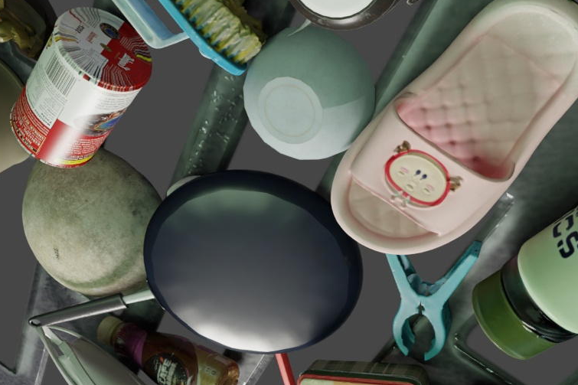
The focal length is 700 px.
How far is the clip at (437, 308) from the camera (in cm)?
57.4
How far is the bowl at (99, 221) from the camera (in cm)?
71.9
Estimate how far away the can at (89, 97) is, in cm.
61.4
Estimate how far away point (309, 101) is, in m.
0.52
